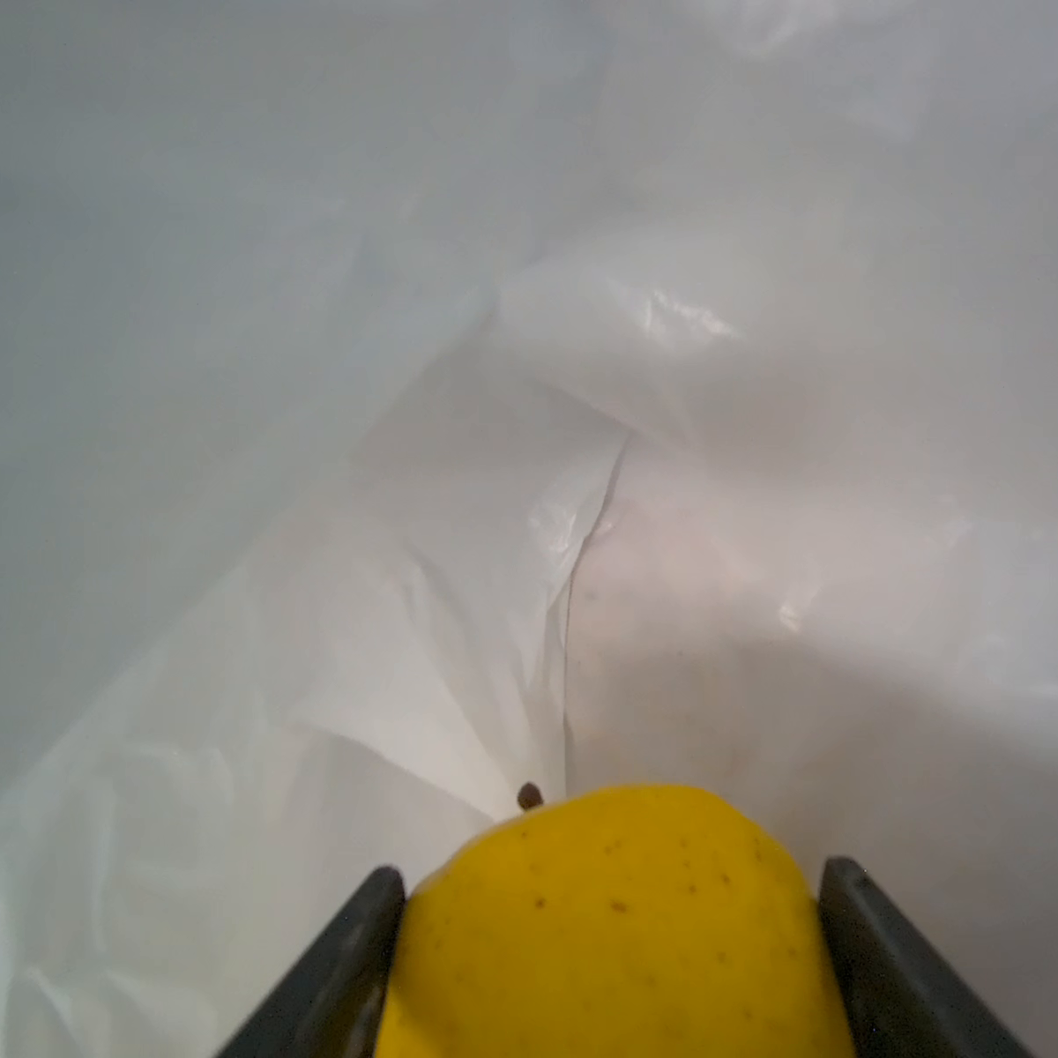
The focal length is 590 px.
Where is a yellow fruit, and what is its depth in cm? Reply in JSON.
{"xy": [618, 927], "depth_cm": 7.6}
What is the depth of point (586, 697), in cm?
16.0
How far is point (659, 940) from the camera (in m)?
0.075
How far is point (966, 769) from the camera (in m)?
0.118
